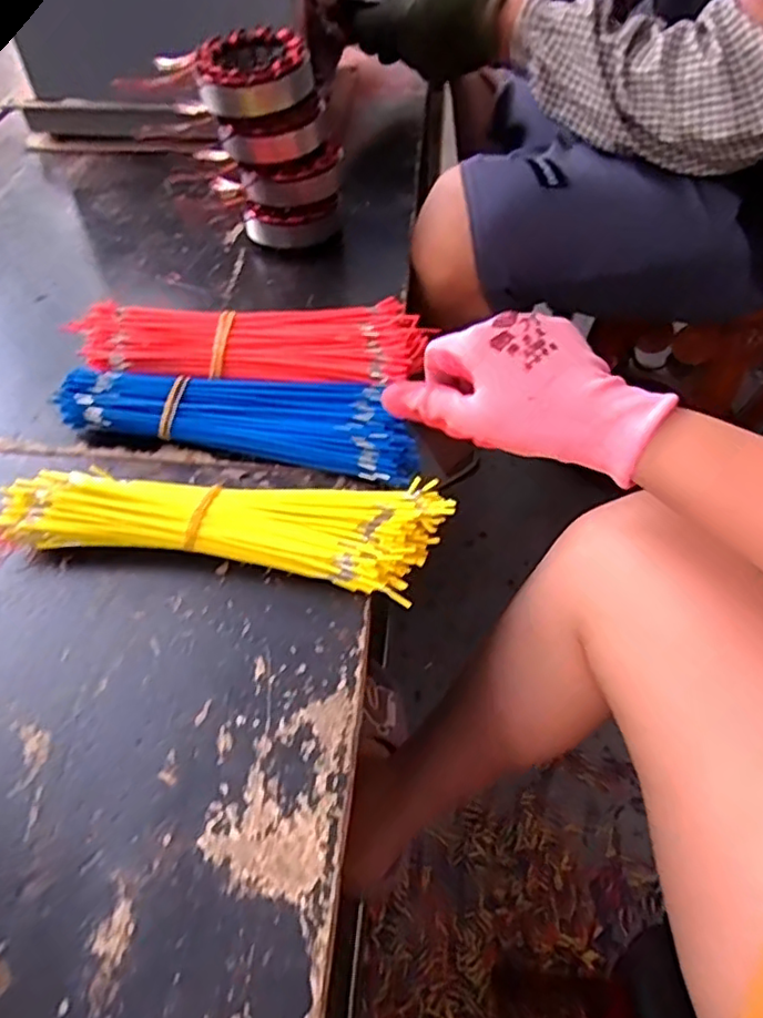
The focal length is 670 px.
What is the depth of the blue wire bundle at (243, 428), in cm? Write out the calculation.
Endpoints: (58, 388), (419, 454)
Real span ≈ 25.5 cm
Apparent span = √((419 − 58)² + (454 − 388)²) = 367 px
Depth = focal length × real span ÷ apparent span = 670 × 25.5 ÷ 367 = 46.6 cm
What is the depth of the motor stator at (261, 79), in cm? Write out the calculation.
Endpoints: (193, 73), (313, 73)
Real span ≈ 9.5 cm
Apparent span = 313 − 193 = 120 px
Depth = focal length × real span ÷ apparent span = 670 × 9.5 ÷ 120 = 53.0 cm
